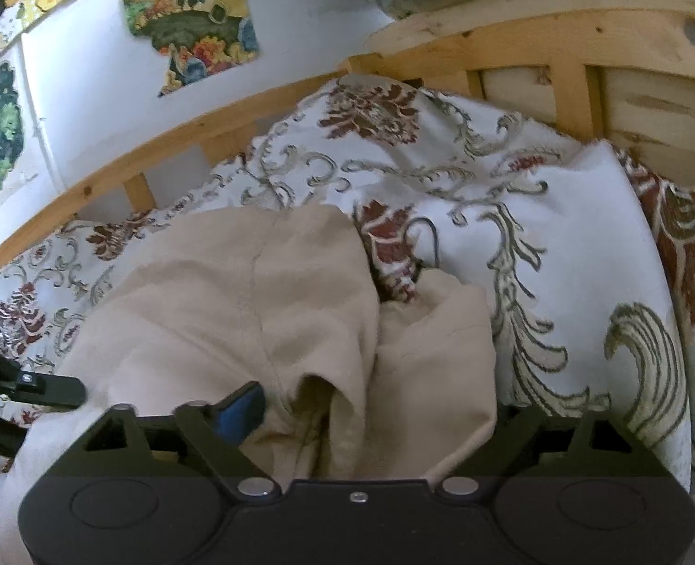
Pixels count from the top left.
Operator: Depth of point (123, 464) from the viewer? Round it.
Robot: 5 centimeters
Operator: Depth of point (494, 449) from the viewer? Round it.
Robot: 6 centimeters
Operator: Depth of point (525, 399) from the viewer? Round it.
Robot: 13 centimeters
